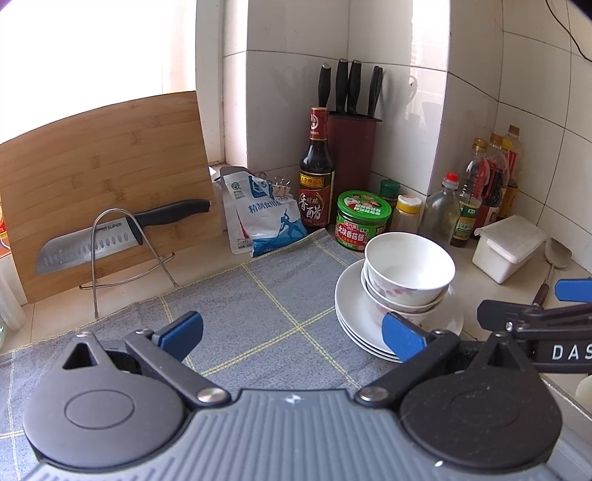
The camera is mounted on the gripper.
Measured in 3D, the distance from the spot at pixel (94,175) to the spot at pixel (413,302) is 441 millimeters.
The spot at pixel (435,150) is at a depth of 432 millimeters.
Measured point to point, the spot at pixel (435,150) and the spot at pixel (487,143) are 127 millimeters apart.
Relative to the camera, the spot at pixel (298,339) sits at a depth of 332 millimeters.
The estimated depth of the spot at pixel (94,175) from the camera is 307 millimeters.
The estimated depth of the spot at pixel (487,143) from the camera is 414 millimeters.
